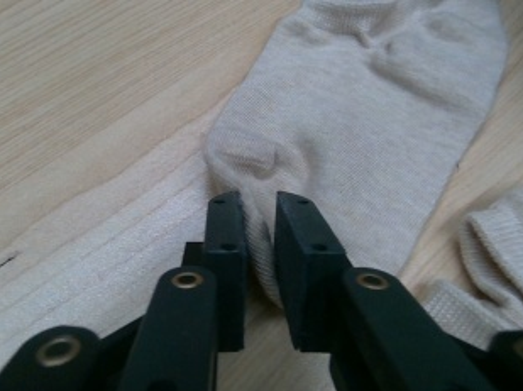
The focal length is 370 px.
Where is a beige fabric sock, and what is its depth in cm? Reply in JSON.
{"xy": [344, 129], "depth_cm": 11.8}
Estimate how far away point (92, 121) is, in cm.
13.7
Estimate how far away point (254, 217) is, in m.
0.100
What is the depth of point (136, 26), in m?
0.159
